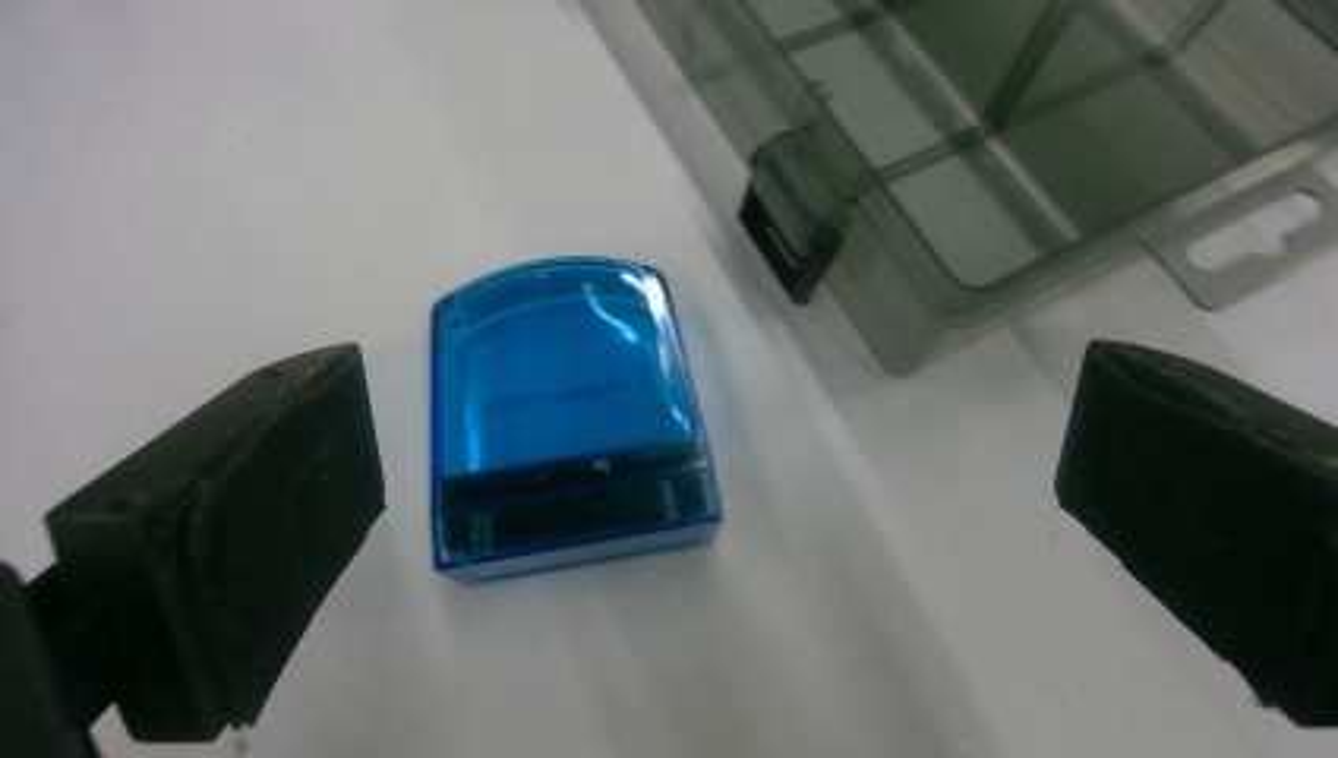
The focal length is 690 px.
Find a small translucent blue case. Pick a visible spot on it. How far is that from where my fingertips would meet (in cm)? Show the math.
Where the fingertips would meet: at (721, 431), depth ≈ 11.2 cm
Small translucent blue case: at (569, 418), depth ≈ 12.5 cm
Forward = object depth - fingertip depth = 12.5 - 11.2 = 1.3 cm
Right of the fingertips ≈ -2.7 cm
Down from the fingertips ≈ -0.1 cm
Straight-line distance = sqrt(forward^2 + right^2 + down^2) = sqrt(1.3^2 + (-2.7)^2 + (-0.1)^2) = 3.0 cm
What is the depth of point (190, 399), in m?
0.145
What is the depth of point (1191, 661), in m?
0.129
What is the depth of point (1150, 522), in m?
0.073
